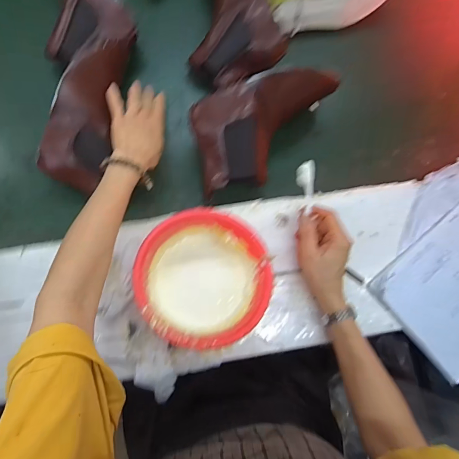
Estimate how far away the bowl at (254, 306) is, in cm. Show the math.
Opposite edges: (200, 207), (200, 351)
Physical size: about 21.7 cm
Apparent size = 351 - 207 = 144 px
Focal length: about 330 px
Depth = focal length * physical size / apparent size = 330 * 21.7 / 144 = 49.7 cm
